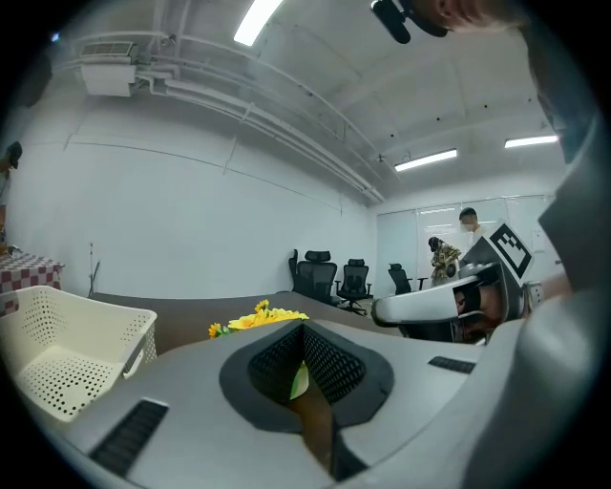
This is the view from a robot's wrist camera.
Question: Which is at less depth: pixel x=368, y=233 or the blossoms seen at x=258, y=318?
(A) the blossoms seen at x=258, y=318 (B) pixel x=368, y=233
Answer: A

Question: Could you estimate how far pixel x=400, y=252 is from the camera?
(A) 0.8 m (B) 3.0 m (C) 1.5 m
Answer: B

Question: Let me know whether pixel x=177, y=197 is farther from the camera than 0.9 m.
(A) Yes (B) No
Answer: A

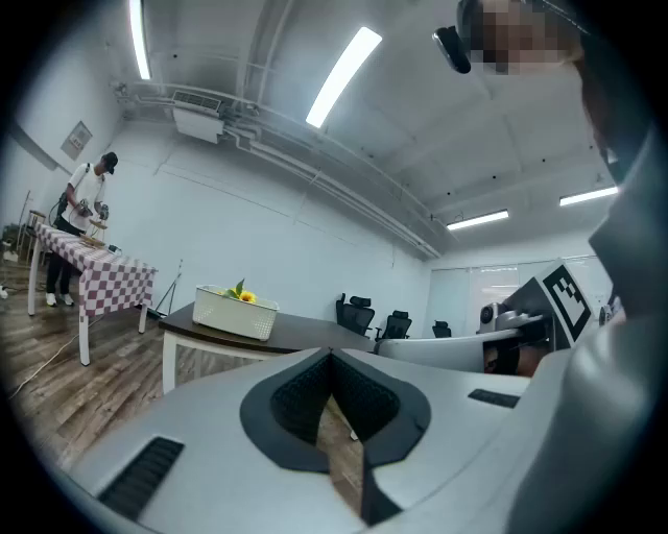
Question: Which is at less depth: pixel x=357, y=249 or pixel x=288, y=291?
(A) pixel x=288, y=291 (B) pixel x=357, y=249
Answer: A

Question: Could you estimate how far pixel x=470, y=328 is from the camera?
(A) 1.2 m (B) 2.5 m
Answer: B

Question: Let me know whether pixel x=378, y=229 is farther from the camera than 5 m.
(A) Yes (B) No
Answer: B

